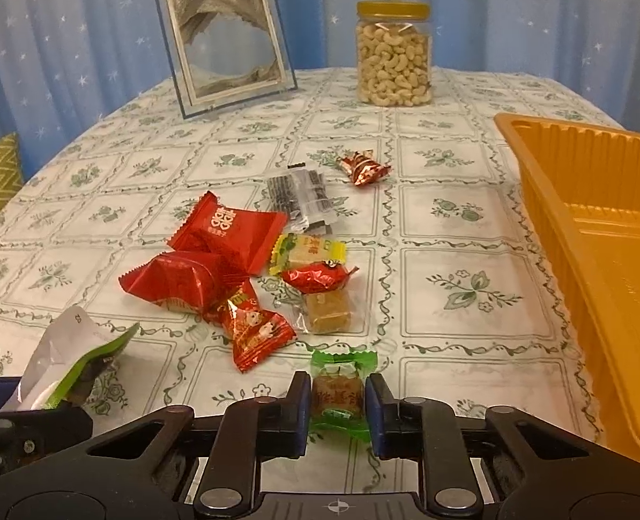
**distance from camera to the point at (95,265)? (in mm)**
Its depth is about 271 millimetres.

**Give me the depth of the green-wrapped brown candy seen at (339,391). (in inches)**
It's 5.3 inches away.

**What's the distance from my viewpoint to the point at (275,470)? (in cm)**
14.5 centimetres or so.

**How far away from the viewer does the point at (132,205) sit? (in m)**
About 0.339 metres.

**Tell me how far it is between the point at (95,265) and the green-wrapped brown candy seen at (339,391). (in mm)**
About 228 millimetres.

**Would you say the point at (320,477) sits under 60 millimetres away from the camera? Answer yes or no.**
No.

